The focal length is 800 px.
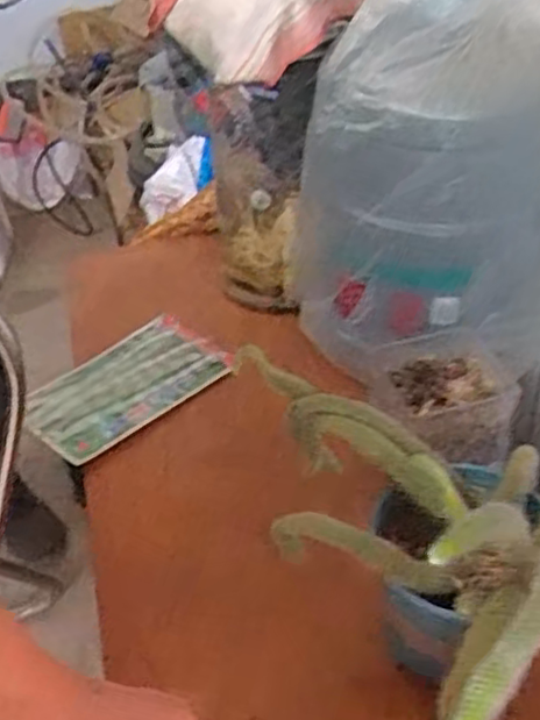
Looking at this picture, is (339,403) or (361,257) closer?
(339,403)

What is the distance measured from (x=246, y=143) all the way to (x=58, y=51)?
1256 millimetres

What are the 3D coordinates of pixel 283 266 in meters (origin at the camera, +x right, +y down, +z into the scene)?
(0.018, -0.126, 1.091)

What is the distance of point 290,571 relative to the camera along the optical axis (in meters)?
0.80

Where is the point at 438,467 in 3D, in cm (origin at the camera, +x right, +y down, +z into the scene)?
(13.1, 8.4, 62.4)

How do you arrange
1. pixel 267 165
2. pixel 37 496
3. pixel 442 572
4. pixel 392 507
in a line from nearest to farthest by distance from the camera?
pixel 442 572, pixel 392 507, pixel 267 165, pixel 37 496

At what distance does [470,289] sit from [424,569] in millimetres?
418

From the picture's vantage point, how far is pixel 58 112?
199.6 cm

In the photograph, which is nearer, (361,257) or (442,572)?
(442,572)

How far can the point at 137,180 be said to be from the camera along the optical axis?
1.86 meters

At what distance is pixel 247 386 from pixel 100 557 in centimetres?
26.4

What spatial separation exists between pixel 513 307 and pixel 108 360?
51.8cm

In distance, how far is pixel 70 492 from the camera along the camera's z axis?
1.43 meters

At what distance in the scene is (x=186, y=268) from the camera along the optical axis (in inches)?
52.59

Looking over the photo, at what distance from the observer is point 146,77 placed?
1.92m

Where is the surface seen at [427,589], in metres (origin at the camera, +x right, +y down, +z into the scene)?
(0.117, 0.170, 0.590)

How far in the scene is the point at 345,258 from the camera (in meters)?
0.94

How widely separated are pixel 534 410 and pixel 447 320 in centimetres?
23.6

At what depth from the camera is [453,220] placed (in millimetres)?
849

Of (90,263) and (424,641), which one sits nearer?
(424,641)

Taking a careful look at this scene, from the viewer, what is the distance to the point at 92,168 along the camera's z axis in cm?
209.0

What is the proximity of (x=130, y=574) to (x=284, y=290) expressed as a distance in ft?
1.44

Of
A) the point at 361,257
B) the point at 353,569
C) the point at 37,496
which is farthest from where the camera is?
the point at 37,496
